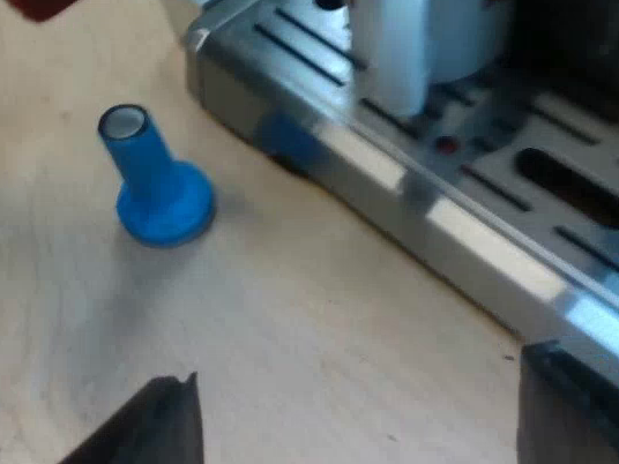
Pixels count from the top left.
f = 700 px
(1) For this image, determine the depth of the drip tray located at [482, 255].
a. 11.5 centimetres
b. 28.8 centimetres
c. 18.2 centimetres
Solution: b.
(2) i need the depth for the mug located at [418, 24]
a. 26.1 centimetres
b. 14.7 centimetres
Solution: a.
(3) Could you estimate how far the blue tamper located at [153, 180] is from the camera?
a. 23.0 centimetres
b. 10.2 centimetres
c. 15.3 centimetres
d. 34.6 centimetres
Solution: d.
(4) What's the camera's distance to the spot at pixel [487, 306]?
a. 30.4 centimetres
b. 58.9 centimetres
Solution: a.
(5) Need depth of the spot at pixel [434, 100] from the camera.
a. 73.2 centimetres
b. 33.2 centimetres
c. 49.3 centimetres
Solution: b.
